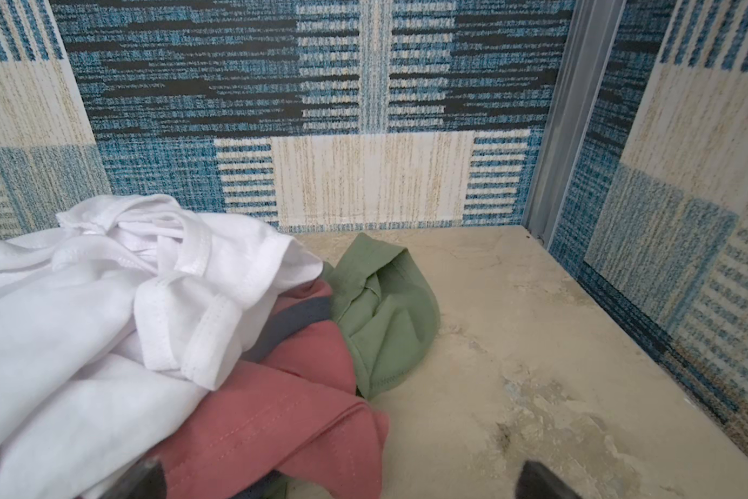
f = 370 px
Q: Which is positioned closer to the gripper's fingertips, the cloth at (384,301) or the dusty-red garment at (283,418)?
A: the dusty-red garment
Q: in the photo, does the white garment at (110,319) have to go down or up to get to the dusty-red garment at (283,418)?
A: down
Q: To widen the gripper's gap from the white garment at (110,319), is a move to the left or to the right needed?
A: right
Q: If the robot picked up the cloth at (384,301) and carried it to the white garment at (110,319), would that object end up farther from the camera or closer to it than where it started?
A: closer
